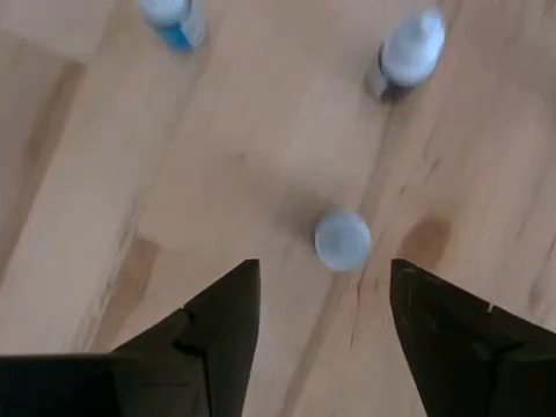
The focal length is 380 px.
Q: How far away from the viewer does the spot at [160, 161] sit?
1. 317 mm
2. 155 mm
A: 2
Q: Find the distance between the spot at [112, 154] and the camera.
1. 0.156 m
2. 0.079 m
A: 1
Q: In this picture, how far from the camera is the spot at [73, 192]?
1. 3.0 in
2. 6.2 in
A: 2
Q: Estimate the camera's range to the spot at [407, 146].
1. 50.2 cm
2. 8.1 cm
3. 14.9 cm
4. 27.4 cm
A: 3
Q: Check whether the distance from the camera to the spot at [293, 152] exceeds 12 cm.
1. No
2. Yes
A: 2
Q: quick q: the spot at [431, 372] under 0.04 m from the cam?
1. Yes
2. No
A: 2
